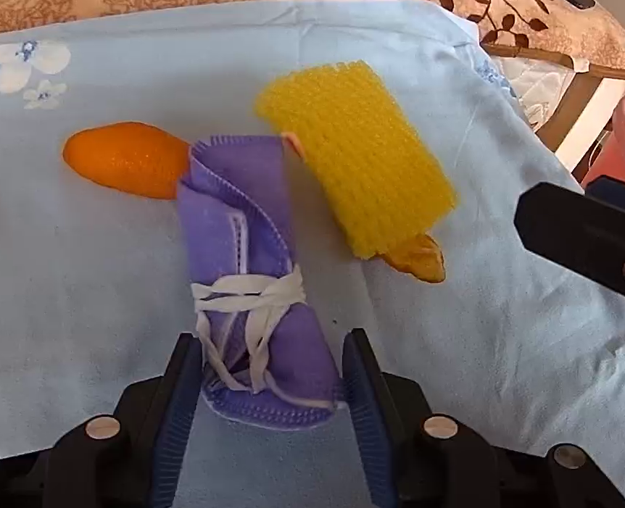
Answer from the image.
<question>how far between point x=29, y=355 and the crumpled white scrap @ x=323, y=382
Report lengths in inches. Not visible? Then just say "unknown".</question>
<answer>unknown</answer>
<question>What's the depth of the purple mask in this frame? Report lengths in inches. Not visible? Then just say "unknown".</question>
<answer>The camera sees the purple mask at a depth of 4.9 inches.</answer>
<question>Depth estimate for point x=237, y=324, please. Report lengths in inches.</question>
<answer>Along the camera's viewing axis, point x=237, y=324 is 4.7 inches out.</answer>
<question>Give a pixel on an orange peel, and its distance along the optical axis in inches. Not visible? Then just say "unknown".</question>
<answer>x=125, y=169, 6.1 inches</answer>
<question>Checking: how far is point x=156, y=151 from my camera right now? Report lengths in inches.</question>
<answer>The distance from the camera to point x=156, y=151 is 6.1 inches.</answer>
